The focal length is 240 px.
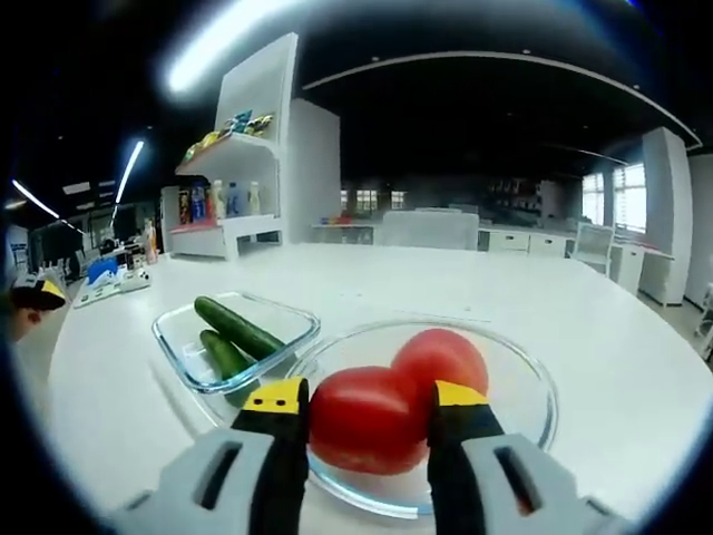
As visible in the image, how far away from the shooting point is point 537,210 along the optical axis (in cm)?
283.7

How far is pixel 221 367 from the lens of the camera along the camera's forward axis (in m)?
0.167

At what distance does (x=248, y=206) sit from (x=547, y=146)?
412.8cm

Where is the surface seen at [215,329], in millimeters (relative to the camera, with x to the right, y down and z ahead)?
(-181, 72, 229)

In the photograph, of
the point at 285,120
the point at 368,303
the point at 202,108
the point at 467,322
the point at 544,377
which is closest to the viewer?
the point at 544,377

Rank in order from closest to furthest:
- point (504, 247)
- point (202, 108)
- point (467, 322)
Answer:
point (467, 322)
point (504, 247)
point (202, 108)

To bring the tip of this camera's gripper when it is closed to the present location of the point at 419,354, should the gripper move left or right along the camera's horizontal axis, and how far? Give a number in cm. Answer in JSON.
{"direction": "right", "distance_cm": 2.2}

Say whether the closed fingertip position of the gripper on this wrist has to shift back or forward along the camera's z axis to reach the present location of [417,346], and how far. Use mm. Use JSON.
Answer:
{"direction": "forward", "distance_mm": 24}

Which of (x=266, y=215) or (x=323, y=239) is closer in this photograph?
(x=266, y=215)

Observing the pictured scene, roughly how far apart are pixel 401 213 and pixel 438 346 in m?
0.968

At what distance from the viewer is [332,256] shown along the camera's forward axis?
2.721ft

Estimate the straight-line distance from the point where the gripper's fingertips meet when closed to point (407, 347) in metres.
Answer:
0.035

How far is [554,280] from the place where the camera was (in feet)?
1.574

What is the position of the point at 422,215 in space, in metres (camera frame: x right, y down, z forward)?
(0.241, -0.236, 1.010)

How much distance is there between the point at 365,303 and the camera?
1.346 ft

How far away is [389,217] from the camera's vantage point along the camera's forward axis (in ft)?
3.572

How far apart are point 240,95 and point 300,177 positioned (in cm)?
173.2

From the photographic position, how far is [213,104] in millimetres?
2434

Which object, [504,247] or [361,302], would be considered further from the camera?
[504,247]

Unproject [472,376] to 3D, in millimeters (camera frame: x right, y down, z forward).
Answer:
(67, 69, 129)

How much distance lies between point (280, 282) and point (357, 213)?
344.9cm

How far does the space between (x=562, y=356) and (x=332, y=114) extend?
4.072 metres

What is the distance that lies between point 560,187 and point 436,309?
12.795ft

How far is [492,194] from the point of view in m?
3.044

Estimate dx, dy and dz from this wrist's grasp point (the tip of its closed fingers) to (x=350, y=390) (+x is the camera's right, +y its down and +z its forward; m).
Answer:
(-0.019, -0.003, -0.036)

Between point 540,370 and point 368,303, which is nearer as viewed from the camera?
point 540,370

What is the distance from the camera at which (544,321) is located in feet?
0.954
